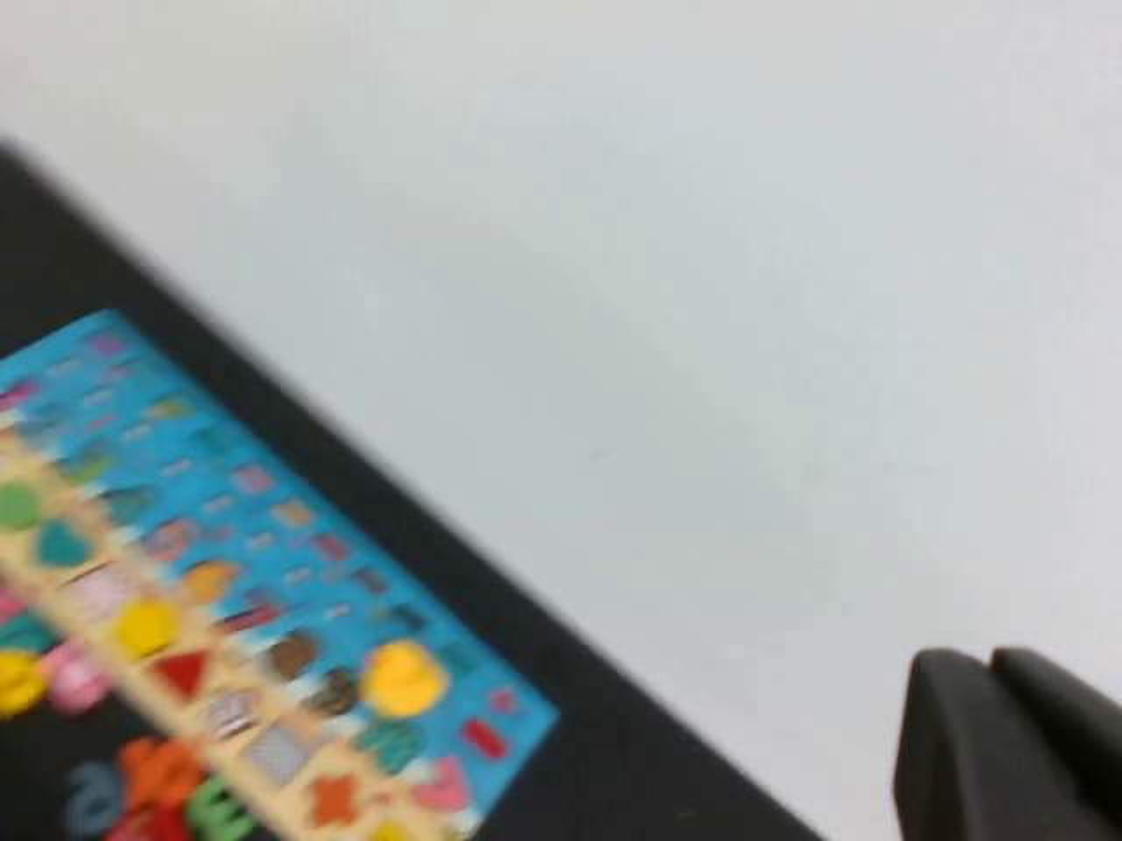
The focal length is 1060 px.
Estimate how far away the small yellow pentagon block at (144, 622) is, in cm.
67.3
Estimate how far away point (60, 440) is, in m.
0.701
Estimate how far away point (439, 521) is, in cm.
79.7
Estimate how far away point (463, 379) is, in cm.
75.7
